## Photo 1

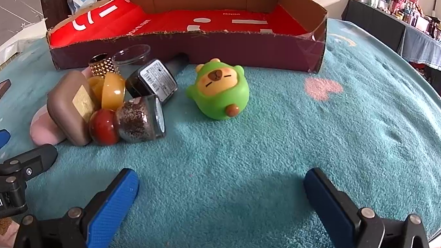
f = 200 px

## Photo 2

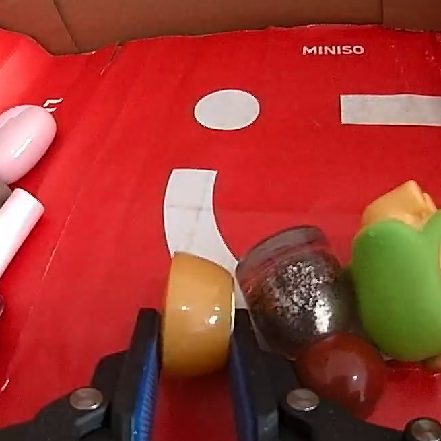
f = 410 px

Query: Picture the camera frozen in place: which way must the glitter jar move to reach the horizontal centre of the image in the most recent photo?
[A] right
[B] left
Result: B
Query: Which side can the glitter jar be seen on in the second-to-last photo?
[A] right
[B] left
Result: B
